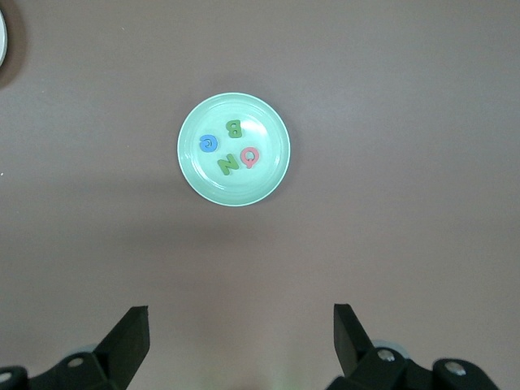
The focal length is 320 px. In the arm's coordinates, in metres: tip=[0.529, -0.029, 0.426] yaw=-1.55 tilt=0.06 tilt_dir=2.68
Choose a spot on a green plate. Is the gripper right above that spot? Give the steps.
Green plate: pixel (204, 183)
Spot straight below the gripper: (260, 190)
Gap right in the image ≈ -0.102 m
Gap up in the image ≈ 0.014 m
Image right, in the arm's axes = (cos(yaw), sin(yaw)) = (cos(-1.55), sin(-1.55)) = (0.021, -1.000)
Image up, in the arm's axes = (-sin(yaw), cos(yaw)) = (1.000, 0.021)
Move = gap right × image right + gap up × image up = -0.102 × (0.021, -1.000) + 0.014 × (1.000, 0.021) = (0.012, 0.102) m
Goal = tip + move = (0.529, -0.029) + (0.012, 0.102) = (0.541, 0.073) m
Distance to move = √(0.012² + 0.102²) = 0.103 m
Lined up (within 0.02 m)? 0.103 ≥ 0.02, so no
